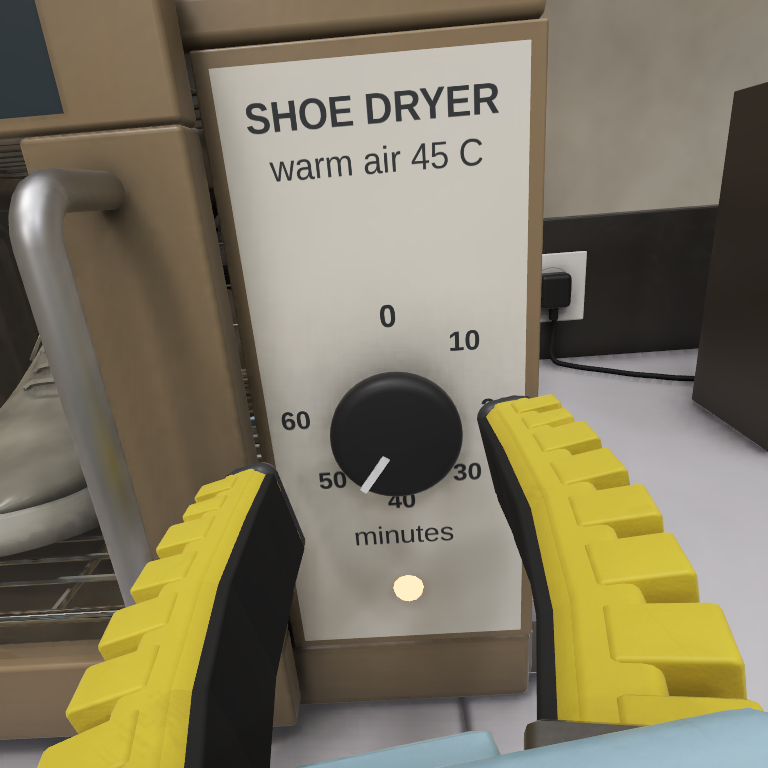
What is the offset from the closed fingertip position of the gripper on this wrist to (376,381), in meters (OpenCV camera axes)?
(-0.003, -0.028, 0.018)

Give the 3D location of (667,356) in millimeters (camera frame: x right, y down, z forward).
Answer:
(345, -34, 632)

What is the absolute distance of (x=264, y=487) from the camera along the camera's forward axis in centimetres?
12.9

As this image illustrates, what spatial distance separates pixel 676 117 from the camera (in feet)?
7.552

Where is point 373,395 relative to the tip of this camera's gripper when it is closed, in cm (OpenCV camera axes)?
(-0.4, -2.4, 1.7)

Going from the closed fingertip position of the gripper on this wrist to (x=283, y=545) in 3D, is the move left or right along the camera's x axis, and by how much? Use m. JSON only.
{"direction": "left", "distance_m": 0.026}

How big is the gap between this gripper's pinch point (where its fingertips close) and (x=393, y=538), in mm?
70

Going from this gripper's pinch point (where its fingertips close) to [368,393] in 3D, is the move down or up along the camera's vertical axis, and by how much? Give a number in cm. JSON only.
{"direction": "up", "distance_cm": 2.5}

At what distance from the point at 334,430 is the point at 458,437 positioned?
0.126 feet

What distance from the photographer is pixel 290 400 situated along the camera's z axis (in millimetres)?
180

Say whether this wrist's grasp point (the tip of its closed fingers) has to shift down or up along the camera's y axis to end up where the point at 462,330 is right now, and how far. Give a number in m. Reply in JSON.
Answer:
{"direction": "up", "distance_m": 0.045}

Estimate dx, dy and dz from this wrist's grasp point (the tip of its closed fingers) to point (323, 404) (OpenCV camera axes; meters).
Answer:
(-0.022, -0.020, 0.043)

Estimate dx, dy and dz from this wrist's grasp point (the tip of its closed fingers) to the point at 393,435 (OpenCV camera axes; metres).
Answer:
(0.002, -0.012, 0.022)

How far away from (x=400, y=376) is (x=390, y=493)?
3.9 centimetres

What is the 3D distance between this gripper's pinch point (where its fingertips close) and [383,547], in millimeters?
73

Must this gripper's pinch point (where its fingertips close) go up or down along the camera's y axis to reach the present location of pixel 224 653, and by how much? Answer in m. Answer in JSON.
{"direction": "down", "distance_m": 0.017}

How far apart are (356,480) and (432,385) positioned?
3.9 centimetres

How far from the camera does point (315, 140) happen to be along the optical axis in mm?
152

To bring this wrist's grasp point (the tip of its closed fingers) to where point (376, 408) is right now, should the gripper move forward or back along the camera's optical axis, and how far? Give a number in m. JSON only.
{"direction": "forward", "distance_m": 0.019}

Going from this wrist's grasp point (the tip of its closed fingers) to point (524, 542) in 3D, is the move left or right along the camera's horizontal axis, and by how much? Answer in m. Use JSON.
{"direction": "right", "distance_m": 0.022}
